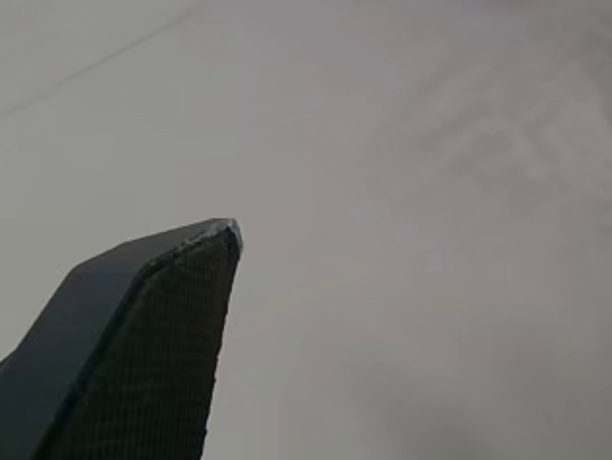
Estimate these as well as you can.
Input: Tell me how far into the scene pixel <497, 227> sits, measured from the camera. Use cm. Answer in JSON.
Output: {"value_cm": 25.8}
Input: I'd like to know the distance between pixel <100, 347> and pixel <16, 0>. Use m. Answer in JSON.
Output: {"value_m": 0.377}
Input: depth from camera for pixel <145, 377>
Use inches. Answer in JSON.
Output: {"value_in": 2.9}
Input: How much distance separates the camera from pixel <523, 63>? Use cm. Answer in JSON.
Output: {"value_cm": 31.7}
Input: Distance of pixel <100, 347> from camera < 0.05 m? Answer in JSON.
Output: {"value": false}
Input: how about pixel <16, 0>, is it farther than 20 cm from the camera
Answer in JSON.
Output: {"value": true}
